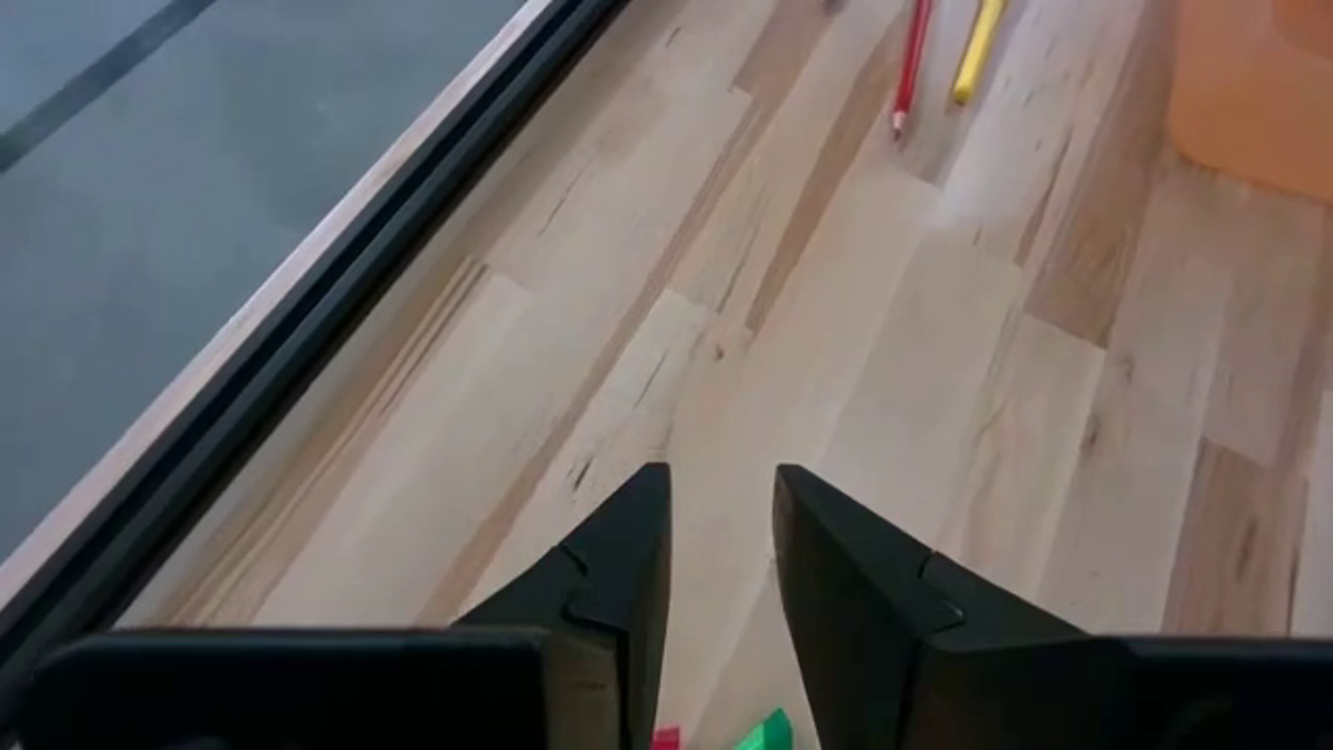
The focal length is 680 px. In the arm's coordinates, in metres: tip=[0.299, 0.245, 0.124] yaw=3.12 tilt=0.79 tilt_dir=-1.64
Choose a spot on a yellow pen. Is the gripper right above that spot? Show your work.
Yellow pen: at (961, 92)
Going straight down, the gripper lands at: (684, 604)
Offset right in the image: about 0.140 m
Offset up in the image: about 0.244 m
Image right, in the arm's axes = (cos(yaw), sin(yaw)) = (cos(3.12), sin(3.12)) = (-1.000, 0.022)
Image up, in the arm's axes = (-sin(yaw), cos(yaw)) = (-0.022, -1.000)
Move = offset right * image right + offset up * image up = 0.140 * (-1.000, 0.022) + 0.244 * (-0.022, -1.000) = (-0.145, -0.241) m
Target = tip + move = (0.299, 0.245) + (-0.145, -0.241) = (0.154, 0.004) m
Length of the move = sqrt((-0.145)^2 + (-0.241)^2) = 0.281 m
Lined up (within 0.02 m)? 0.281 >= 0.02, so no
